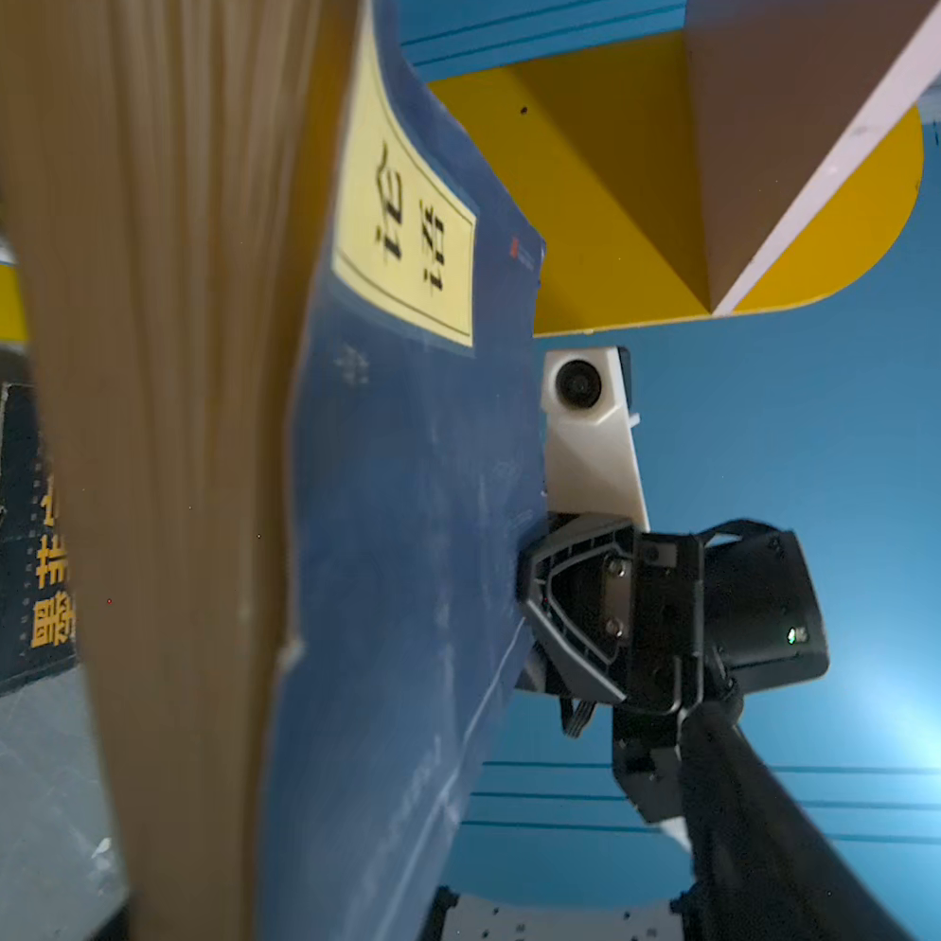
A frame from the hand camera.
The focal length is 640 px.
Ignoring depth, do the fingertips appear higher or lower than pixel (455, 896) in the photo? higher
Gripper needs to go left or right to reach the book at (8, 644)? left
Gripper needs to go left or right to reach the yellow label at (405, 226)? left
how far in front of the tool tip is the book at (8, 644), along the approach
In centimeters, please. 17.5 cm
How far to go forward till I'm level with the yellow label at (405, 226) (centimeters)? 5.3 cm
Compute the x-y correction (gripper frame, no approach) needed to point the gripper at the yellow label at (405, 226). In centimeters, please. 1.6 cm left, then 5.9 cm up
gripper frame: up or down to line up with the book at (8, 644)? down
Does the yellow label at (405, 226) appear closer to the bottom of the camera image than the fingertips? no
